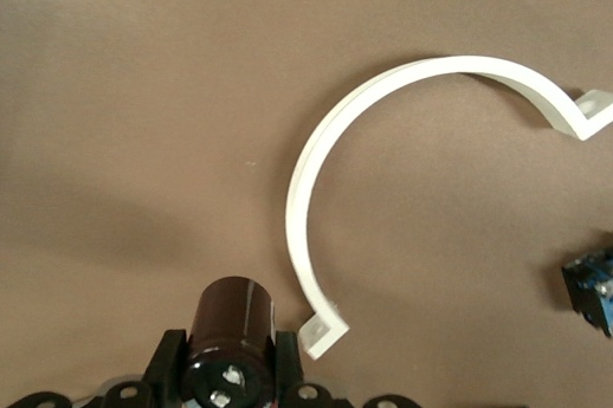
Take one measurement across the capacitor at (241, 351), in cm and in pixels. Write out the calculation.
Actual size ≈ 2.6 cm
Edge pixels: (188, 351), (273, 351)
Apparent size = 273 - 188 = 85 px
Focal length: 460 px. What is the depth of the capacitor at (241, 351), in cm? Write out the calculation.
Depth = focal length · actual size / apparent size = 460 · 2.6 / 85 = 14.1 cm
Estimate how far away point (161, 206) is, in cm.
23.8
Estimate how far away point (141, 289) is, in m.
0.250
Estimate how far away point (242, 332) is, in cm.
14.2
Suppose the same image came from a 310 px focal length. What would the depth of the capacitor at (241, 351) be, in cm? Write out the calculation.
Depth = focal length · actual size / apparent size = 310 · 2.6 / 85 = 9.5 cm
